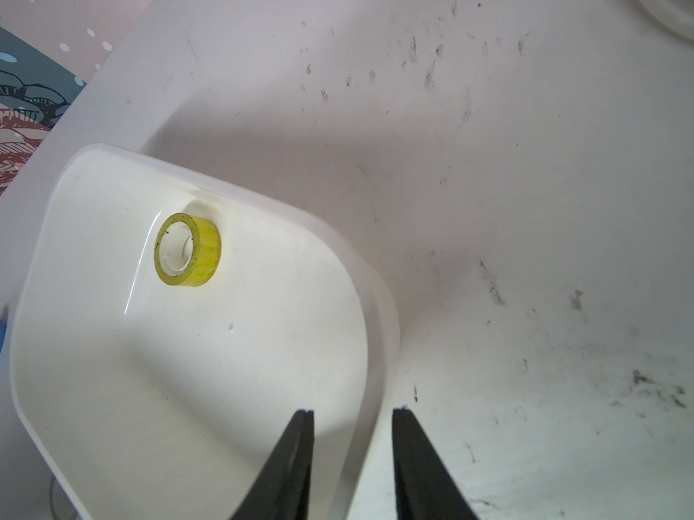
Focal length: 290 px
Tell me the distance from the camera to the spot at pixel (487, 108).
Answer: ~14.9 cm.
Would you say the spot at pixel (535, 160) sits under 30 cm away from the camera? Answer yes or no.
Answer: Yes.
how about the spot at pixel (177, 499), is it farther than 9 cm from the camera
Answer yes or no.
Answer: Yes.
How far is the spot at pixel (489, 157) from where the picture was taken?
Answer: ~14.6 cm.
